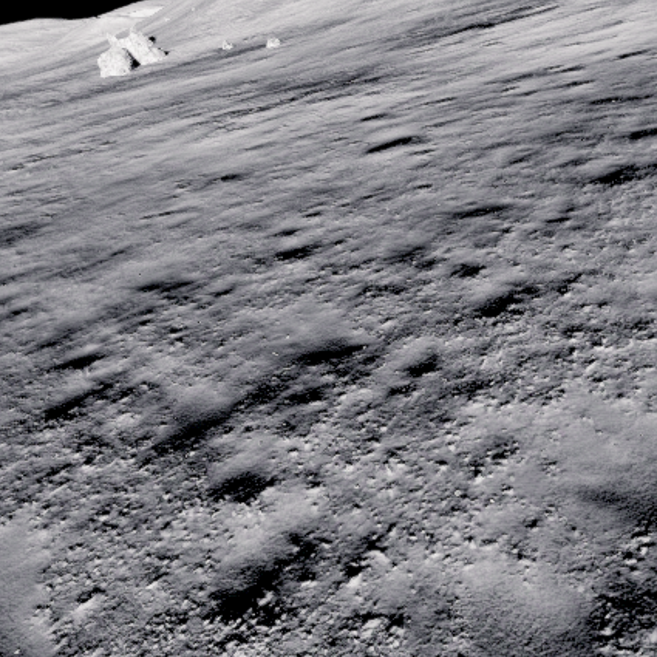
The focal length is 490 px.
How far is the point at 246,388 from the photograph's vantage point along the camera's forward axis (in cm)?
630

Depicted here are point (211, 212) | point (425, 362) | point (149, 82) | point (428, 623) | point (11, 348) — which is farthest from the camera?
point (149, 82)

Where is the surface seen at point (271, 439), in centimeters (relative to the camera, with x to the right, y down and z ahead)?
(-58, 116, 550)

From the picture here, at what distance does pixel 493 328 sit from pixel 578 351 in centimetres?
102

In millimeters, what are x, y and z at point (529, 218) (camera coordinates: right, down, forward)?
(3306, -1806, 7669)

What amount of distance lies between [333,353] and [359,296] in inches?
49.2

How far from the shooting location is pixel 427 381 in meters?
5.49

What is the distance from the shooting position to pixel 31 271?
38.5 ft

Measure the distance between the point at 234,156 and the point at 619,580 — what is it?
48.4ft

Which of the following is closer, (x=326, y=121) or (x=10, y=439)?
(x=10, y=439)

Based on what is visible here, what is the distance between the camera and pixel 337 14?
41.1 meters

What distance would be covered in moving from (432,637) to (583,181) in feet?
25.0

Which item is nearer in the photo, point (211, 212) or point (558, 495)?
point (558, 495)

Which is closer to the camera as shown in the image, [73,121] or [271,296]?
[271,296]

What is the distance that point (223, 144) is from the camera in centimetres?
1693

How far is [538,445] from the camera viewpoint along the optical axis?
4438mm

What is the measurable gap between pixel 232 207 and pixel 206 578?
8906 mm

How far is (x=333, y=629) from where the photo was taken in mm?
3829

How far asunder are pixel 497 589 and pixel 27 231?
15102mm

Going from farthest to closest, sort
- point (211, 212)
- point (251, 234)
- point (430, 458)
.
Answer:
1. point (211, 212)
2. point (251, 234)
3. point (430, 458)

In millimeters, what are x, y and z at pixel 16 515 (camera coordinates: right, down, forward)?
(-3198, 1903, 5745)

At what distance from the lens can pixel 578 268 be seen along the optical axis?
6.29 m

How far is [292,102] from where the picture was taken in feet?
64.1
